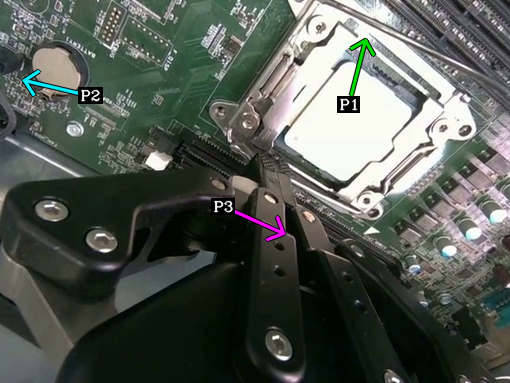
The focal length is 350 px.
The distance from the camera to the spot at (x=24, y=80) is 15 centimeters.
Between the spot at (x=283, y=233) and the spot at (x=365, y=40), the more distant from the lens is the spot at (x=365, y=40).
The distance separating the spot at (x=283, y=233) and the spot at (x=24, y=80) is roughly 13 centimeters.
